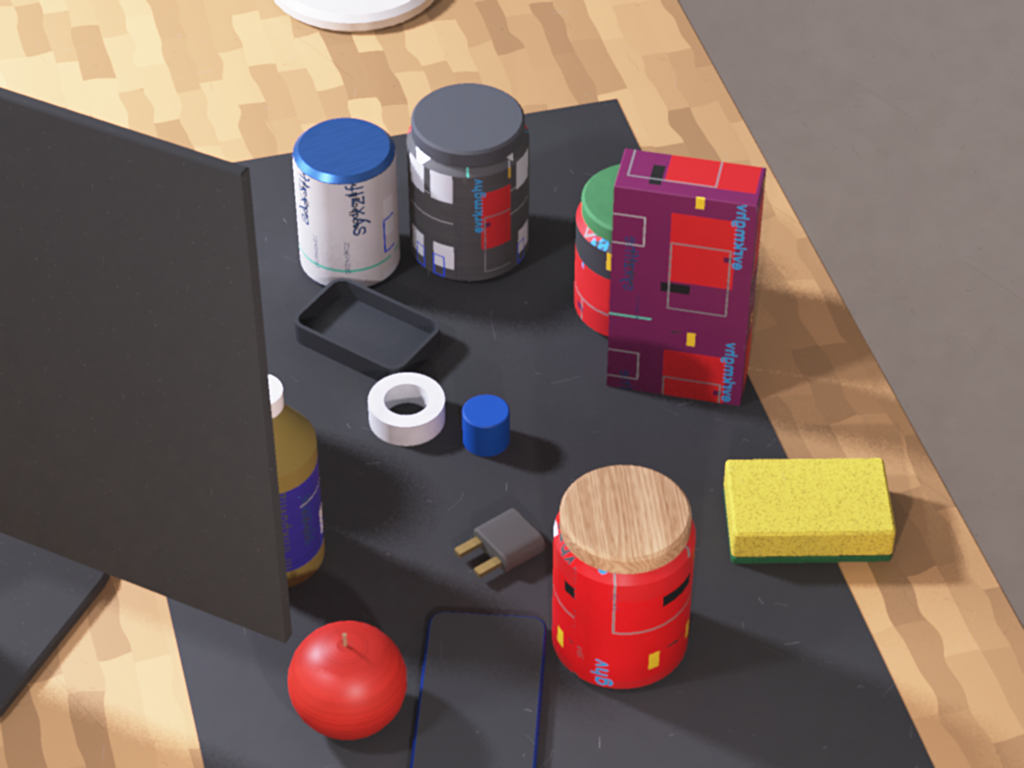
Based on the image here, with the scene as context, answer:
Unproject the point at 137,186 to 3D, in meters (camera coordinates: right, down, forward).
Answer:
(-0.191, -0.101, 1.309)

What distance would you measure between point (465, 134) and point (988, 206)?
1.585 metres

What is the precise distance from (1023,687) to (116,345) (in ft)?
2.052

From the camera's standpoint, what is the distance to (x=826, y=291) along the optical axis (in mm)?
1900

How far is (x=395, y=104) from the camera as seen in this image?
2058 millimetres

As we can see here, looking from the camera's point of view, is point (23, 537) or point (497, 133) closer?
point (23, 537)

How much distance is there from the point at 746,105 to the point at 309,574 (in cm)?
185.5

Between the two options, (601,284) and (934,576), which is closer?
(934,576)

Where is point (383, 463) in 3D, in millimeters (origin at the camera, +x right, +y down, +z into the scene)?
(-89, 55, 1773)

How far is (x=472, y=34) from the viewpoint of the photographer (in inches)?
83.65

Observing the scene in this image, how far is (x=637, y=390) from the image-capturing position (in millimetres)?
1824

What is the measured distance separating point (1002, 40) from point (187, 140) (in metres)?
1.791

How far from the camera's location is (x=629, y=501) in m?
1.578

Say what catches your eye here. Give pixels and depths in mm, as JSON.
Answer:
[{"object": "plug", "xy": [504, 542], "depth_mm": 1699}, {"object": "cylinder", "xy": [486, 425], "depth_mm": 1757}]

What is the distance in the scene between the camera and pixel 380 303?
6.146ft

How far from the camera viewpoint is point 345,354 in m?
1.834

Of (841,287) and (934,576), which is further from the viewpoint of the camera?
(841,287)

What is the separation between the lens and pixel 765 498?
170.9 cm
